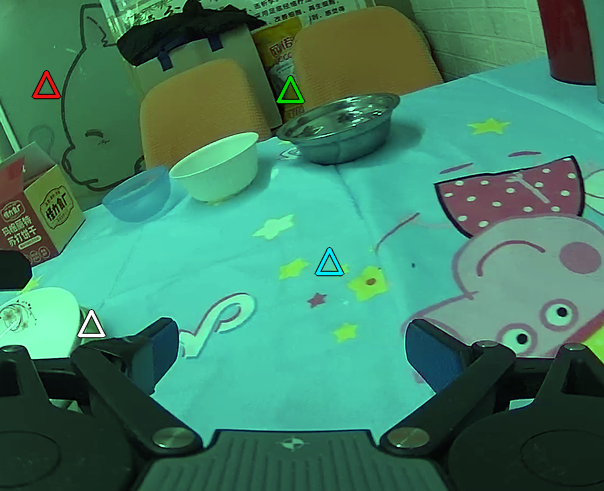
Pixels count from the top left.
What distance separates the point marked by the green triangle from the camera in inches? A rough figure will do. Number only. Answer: 51
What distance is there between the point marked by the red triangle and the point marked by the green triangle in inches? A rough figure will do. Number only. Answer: 43
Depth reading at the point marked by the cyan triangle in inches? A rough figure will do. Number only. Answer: 11
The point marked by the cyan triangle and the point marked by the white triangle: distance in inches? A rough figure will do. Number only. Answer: 7
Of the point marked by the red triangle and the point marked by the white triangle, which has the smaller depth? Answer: point marked by the white triangle
